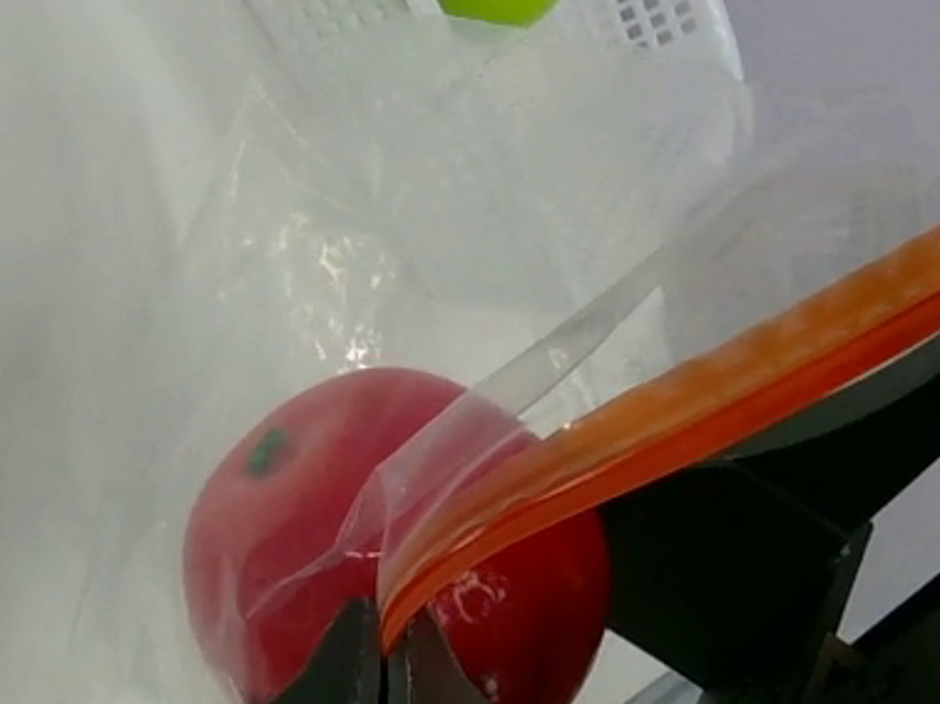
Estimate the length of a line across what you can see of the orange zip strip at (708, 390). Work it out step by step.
Actual size ≈ 1.3 cm
Opposite edges: (691, 360), (738, 442)
Apparent size = √((738 − 691)² + (442 − 360)²) = 95 px
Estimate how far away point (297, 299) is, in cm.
42.7
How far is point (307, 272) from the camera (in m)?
0.431
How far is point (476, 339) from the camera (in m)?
0.496
